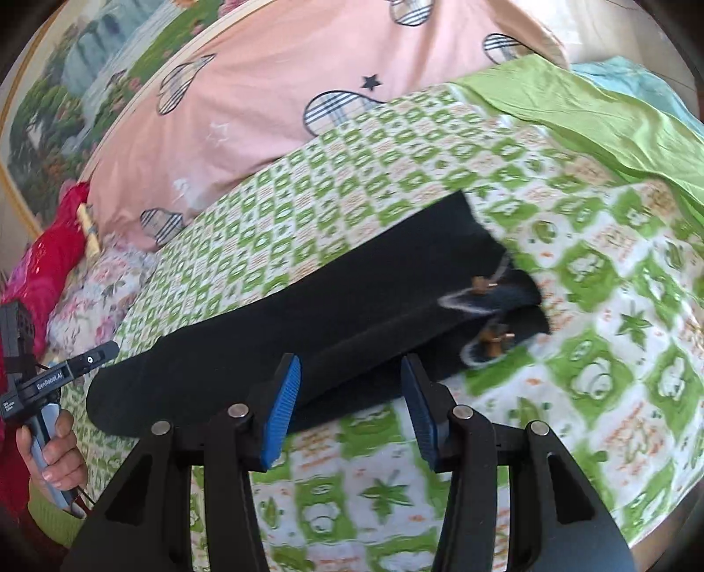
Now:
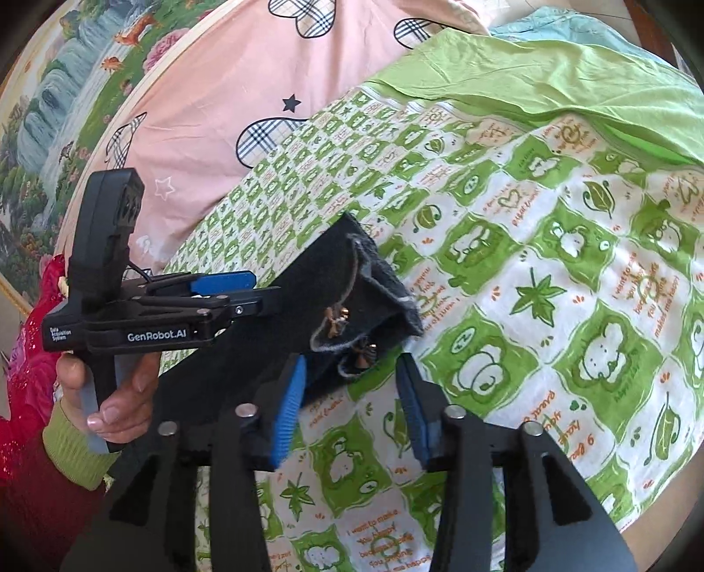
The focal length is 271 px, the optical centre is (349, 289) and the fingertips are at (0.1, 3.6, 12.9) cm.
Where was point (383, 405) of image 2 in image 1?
[506, 401]
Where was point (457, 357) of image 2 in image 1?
[576, 365]
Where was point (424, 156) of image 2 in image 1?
[524, 172]
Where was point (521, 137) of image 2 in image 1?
[623, 186]
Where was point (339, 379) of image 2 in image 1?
[456, 366]
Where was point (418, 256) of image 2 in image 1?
[536, 266]
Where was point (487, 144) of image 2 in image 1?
[583, 181]
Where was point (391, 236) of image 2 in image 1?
[503, 239]
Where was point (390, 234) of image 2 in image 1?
[502, 237]
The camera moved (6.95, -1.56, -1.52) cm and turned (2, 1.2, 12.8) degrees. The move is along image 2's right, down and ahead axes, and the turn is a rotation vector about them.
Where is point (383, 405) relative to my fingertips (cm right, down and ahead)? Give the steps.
In image 1: (506, 401)
Lens distortion: too large to triangulate
Depth by eye ~ 12.4 cm
Right of the camera ~ 1.7 cm
Down from the camera ~ 5.7 cm
Offset = (right, down, depth) - fingertips = (1.7, 5.7, 12.4) - (0.1, 3.6, 12.9) = (1.6, 2.1, -0.5) cm
Would the fingertips close on that exact spot? no
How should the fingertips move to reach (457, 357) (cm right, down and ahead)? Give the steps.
In image 1: (576, 365)
Lens distortion: too large to triangulate
Depth by eye ~ 11.3 cm
Right of the camera ~ 4.9 cm
Down from the camera ~ 3.1 cm
Offset = (right, down, depth) - fingertips = (4.9, 3.1, 11.3) - (0.1, 3.6, 12.9) = (4.8, -0.5, -1.6) cm
Would the fingertips close on that exact spot? maybe
